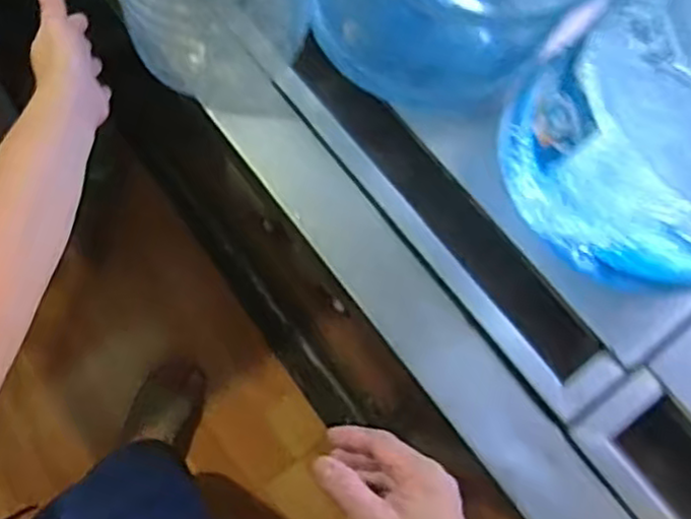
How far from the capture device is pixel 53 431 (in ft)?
3.970

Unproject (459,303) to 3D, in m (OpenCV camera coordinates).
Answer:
(0.108, 0.038, 0.784)

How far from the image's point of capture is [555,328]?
836 mm

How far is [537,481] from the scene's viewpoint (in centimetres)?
74.6

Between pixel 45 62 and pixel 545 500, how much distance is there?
1.935 ft

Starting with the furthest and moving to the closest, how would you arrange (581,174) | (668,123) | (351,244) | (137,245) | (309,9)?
(137,245), (351,244), (309,9), (581,174), (668,123)

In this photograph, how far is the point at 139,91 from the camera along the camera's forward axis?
1200mm

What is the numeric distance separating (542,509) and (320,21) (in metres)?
0.508

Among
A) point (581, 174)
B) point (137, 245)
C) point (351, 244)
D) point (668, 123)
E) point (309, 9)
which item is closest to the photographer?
point (668, 123)

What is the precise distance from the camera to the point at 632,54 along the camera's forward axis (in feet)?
1.795

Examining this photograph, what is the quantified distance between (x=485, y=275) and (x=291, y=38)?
34.3 cm

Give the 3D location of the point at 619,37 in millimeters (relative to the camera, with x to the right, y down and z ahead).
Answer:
(197, -168, 556)

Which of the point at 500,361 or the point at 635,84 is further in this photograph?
the point at 500,361

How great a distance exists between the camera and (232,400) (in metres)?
1.411

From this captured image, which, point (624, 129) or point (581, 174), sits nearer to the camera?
point (624, 129)

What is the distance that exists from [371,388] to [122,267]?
1.663 feet

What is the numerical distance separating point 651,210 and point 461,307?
0.218 metres

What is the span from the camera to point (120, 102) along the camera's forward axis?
3.896 ft

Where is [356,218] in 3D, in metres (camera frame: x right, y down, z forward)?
(0.007, -0.048, 0.792)

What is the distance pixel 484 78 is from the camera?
79.1 cm

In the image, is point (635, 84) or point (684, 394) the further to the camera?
point (684, 394)

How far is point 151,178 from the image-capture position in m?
1.294

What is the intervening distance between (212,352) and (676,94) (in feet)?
3.472
